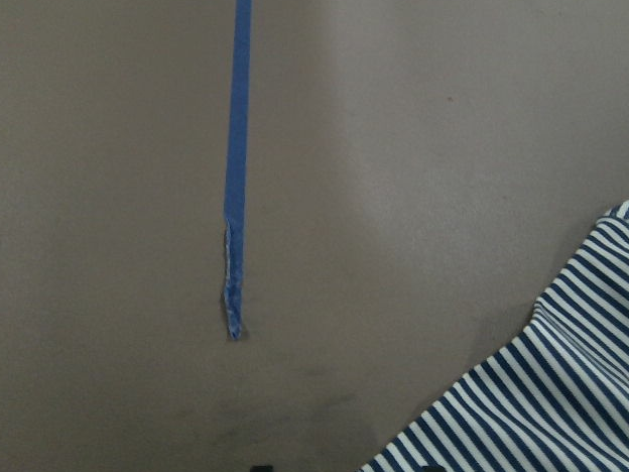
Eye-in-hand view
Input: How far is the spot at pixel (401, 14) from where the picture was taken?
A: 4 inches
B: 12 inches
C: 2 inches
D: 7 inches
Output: B
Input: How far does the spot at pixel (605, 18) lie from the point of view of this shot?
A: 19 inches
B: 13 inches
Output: B
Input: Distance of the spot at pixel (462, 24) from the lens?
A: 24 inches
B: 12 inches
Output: B
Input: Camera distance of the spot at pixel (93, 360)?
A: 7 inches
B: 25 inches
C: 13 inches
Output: A
